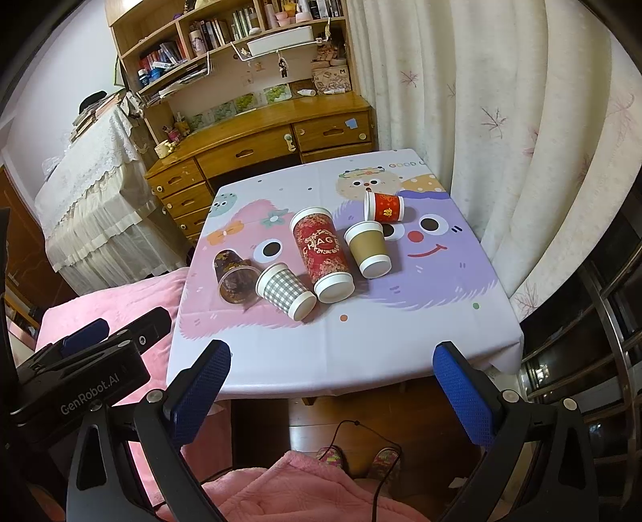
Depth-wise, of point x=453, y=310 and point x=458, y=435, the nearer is point x=453, y=310.
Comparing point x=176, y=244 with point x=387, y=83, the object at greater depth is point x=176, y=244.
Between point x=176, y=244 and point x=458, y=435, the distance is 77in.
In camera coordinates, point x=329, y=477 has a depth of 9in.
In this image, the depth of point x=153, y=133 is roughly 41in.
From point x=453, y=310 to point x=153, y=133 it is 69in.
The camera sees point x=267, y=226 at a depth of 24in.
